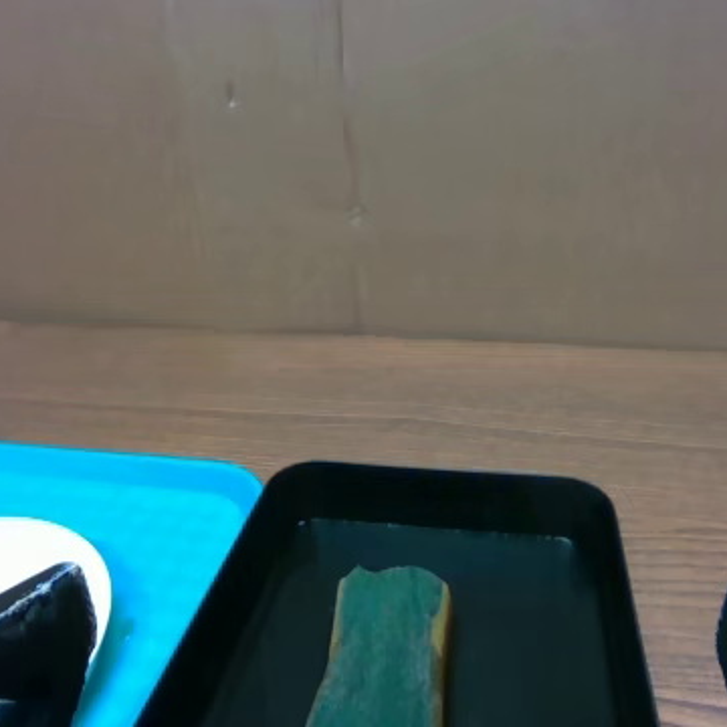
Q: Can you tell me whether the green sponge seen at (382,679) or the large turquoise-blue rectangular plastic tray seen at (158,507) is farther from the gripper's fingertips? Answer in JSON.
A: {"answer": "large turquoise-blue rectangular plastic tray"}
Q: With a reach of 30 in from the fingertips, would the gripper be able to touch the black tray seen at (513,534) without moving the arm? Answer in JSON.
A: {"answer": true}
